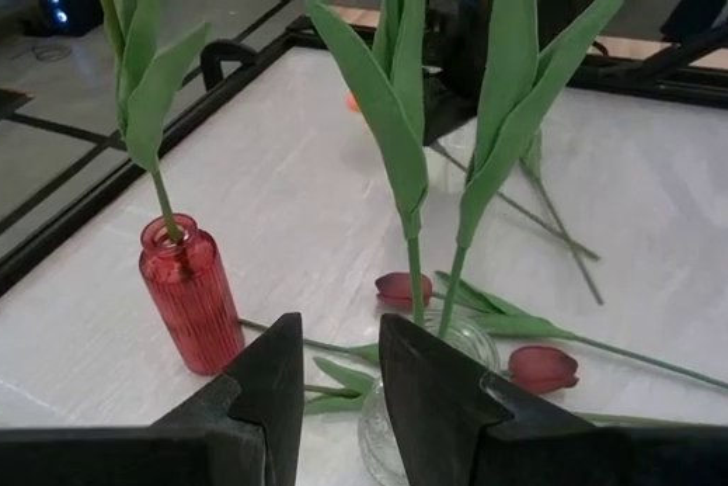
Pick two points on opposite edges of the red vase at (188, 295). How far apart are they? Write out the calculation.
Physical size ≈ 4.9 cm
Edges: (157, 307), (226, 281)
Size in the image = √((226 − 157)² + (307 − 281)²) = 74 px
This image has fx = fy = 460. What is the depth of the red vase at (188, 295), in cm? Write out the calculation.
Distance = focal length × physical size ÷ size in the image = 460 × 4.9 ÷ 74 = 30.5 cm
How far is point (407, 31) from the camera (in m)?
0.143
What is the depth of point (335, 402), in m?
0.329
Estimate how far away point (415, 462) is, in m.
0.082
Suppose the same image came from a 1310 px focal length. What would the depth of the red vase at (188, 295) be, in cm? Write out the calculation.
Distance = focal length × physical size ÷ size in the image = 1310 × 4.9 ÷ 74 = 86.7 cm
